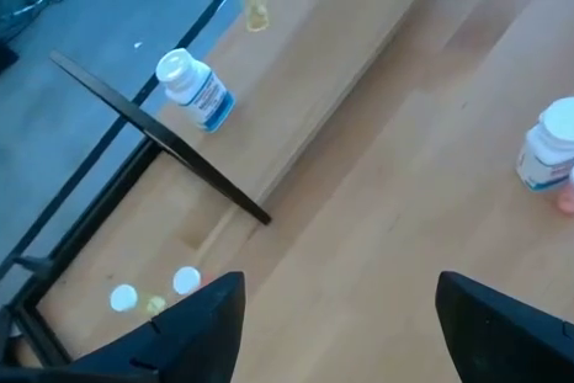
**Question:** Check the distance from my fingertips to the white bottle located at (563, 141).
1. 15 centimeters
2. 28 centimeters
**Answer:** 2. 28 centimeters

